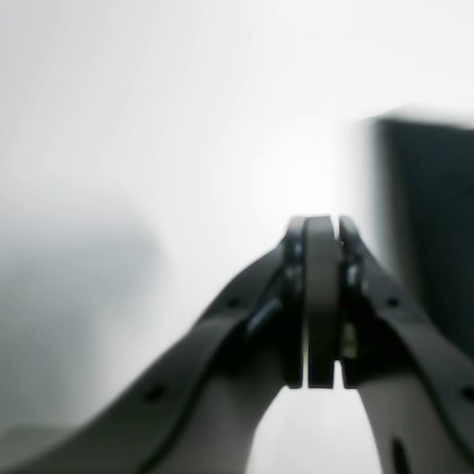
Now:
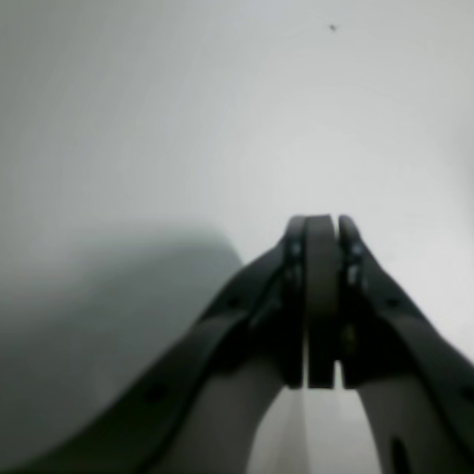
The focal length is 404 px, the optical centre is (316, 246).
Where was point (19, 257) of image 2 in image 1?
[74, 331]
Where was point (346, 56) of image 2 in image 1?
[359, 177]
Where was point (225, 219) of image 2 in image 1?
hidden
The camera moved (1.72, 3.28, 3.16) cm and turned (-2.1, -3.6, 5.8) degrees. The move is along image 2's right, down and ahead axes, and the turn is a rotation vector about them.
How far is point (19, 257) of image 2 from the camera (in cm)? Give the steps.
Same point in image 1: (74, 331)
Lens distortion: small
Corrected for the turn = (74, 331) rotated by (2.1, 3.6, -5.8) degrees = (118, 335)
Disparity in x = 118 - 19 = 99 px
Pixels from centre = 118 - 316 = -198 px
Depth = (focal length * move right - pixels from centre * move ahead) / disparity = (404 * 1.72 - (-198) * 3.16) / 99 = (694.88 - (-625.68)) / 99 = 1320.56 / 99 = 13.3 cm
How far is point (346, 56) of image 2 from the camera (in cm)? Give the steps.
Same point in image 1: (359, 177)
Lens distortion: small
Corrected for the turn = (359, 177) rotated by (2.1, 3.6, -5.8) degrees = (377, 156)
Disparity in y = 156 - 56 = 100 px
Pixels from centre = 156 - 246 = -90 px
Depth = (focal length * move down - pixels from centre * move ahead) / disparity = (404 * 3.28 - (-90) * 3.16) / 100 = (1325.12 - (-284.4)) / 100 = 1609.52 / 100 = 16.1 cm
